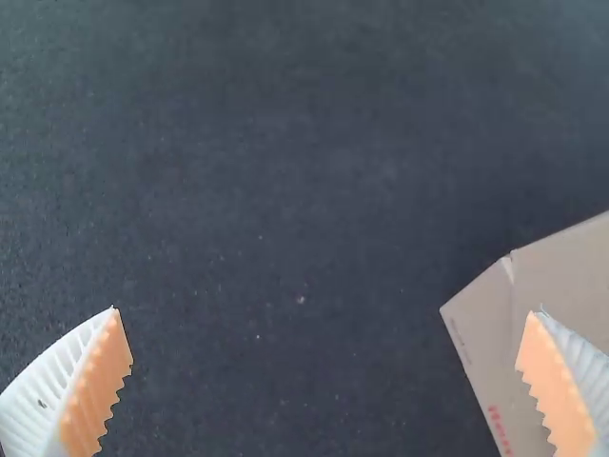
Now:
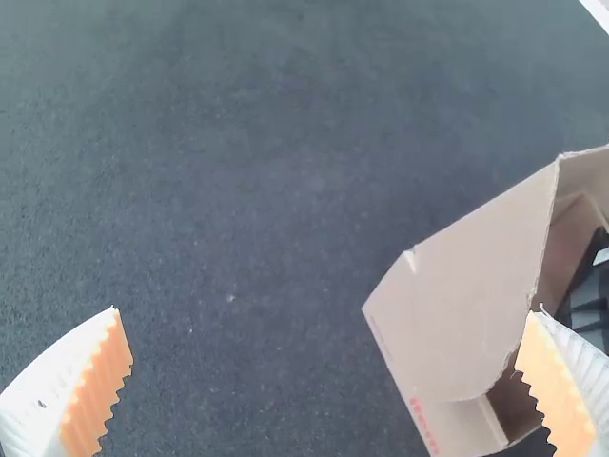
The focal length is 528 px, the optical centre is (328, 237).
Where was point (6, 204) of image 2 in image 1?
[38, 193]
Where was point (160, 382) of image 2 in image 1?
[224, 395]
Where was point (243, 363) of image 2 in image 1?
[315, 371]
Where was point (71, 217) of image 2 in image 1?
[116, 208]
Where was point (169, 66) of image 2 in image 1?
[220, 40]
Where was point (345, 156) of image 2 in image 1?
[416, 143]
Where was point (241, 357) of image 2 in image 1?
[313, 365]
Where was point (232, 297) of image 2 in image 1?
[302, 298]
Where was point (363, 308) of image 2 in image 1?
[440, 310]
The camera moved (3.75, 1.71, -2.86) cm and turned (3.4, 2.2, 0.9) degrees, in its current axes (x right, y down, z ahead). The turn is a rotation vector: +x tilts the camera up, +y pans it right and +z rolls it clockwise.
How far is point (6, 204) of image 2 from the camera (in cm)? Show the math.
Same point in image 1: (38, 193)
Lens distortion: too large to triangulate
Depth ≈ 34.0 cm
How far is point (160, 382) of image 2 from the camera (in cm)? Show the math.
Same point in image 1: (224, 395)
Lens distortion: too large to triangulate
Depth ≈ 31.0 cm
